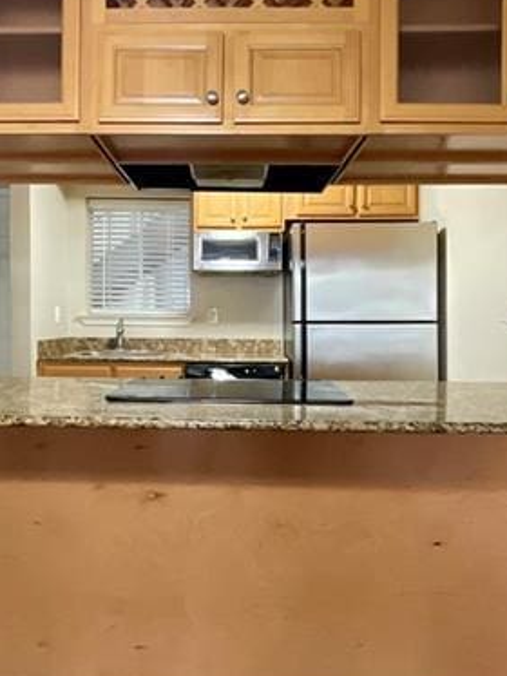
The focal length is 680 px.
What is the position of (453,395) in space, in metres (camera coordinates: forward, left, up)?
(2.12, -0.60, -0.17)

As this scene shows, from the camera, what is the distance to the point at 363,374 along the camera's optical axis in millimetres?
3868

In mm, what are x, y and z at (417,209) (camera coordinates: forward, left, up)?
(4280, -1006, 801)

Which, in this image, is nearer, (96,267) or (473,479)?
(473,479)

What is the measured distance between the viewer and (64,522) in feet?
6.68

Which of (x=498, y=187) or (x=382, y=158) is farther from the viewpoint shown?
(x=498, y=187)

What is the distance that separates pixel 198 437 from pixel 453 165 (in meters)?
1.22

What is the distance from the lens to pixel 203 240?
454 cm

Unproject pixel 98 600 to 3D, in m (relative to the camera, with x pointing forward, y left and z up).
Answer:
(2.04, 0.47, -0.78)

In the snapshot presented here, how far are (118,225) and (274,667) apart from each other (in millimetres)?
3578

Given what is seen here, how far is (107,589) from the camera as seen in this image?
80.4 inches

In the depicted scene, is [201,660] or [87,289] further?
[87,289]

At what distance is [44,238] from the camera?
4485 millimetres

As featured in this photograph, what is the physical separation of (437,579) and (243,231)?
2.88 meters

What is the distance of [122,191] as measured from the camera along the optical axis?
16.3 feet

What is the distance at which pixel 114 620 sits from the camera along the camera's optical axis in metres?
2.04

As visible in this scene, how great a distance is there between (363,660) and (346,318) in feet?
6.94

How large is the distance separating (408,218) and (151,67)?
9.17 ft

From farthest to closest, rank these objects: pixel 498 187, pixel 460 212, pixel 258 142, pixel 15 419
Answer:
1. pixel 460 212
2. pixel 498 187
3. pixel 258 142
4. pixel 15 419

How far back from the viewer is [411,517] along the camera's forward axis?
2042mm

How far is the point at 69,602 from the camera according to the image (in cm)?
204

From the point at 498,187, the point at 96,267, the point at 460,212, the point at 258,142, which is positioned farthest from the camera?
the point at 96,267

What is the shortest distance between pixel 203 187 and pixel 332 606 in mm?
1436
